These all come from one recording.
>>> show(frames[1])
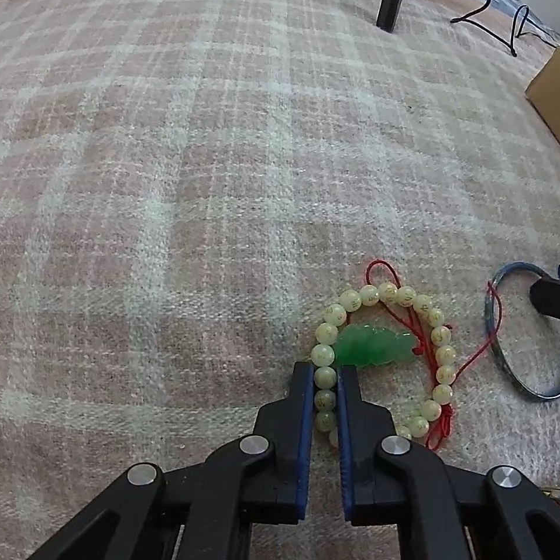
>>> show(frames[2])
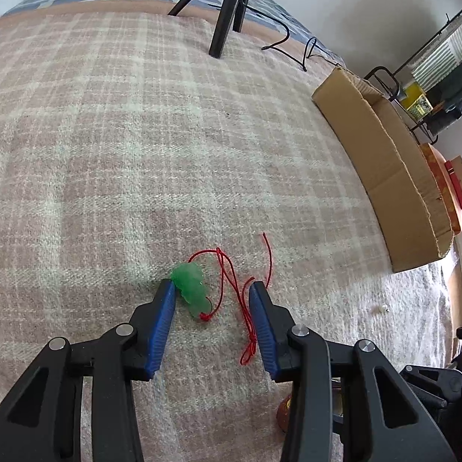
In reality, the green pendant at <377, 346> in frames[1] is 14 mm wide.
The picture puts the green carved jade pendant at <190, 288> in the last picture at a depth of 115 mm.
